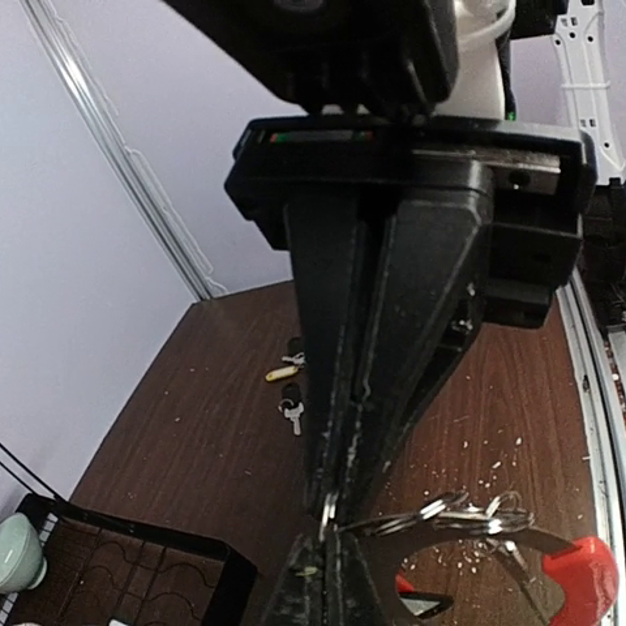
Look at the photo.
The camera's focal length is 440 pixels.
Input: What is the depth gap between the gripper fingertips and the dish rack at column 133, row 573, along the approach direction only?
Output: 18.6 centimetres
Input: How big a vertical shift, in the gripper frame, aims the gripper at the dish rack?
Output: 33.4 centimetres down
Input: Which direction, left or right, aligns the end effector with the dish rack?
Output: left
